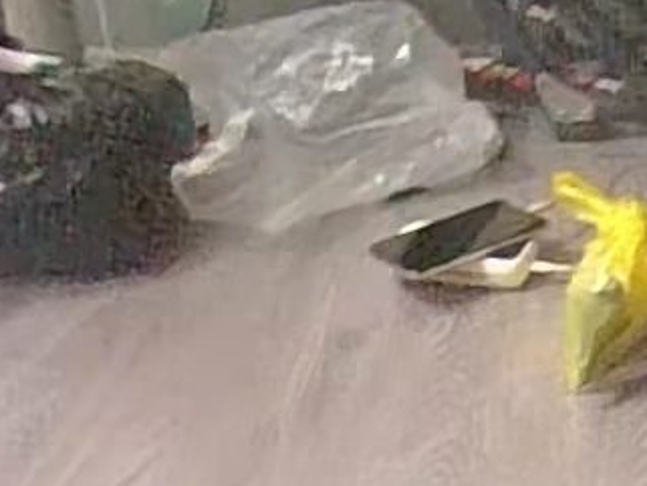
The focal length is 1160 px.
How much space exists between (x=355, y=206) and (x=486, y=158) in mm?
206

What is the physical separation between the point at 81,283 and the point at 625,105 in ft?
2.118

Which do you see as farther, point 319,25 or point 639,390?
point 319,25

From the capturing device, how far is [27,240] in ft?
3.722

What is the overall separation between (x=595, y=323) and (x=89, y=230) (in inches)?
19.65

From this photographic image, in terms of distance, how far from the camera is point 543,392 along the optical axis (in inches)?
35.34

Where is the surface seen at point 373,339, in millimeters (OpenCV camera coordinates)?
(45, 84, 1020)

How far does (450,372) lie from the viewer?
0.951 meters

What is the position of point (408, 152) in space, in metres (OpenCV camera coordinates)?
(0.089, -0.093, 1.206)

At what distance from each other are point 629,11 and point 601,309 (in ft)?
2.448

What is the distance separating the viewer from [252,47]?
1.396 metres

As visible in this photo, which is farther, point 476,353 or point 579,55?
point 579,55

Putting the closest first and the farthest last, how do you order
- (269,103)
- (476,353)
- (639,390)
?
(639,390) → (476,353) → (269,103)

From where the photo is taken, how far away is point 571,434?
0.844 m

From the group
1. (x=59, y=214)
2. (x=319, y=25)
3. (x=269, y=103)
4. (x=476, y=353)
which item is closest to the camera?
(x=476, y=353)

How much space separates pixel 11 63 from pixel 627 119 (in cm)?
66.9

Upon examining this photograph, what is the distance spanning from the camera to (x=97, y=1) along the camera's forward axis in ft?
5.814

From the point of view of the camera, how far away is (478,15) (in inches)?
63.70

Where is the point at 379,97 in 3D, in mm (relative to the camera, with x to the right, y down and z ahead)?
(64, -159, 1297)

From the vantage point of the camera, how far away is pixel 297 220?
119.4 cm

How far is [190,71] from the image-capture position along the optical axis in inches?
56.64

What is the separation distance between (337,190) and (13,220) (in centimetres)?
30.5
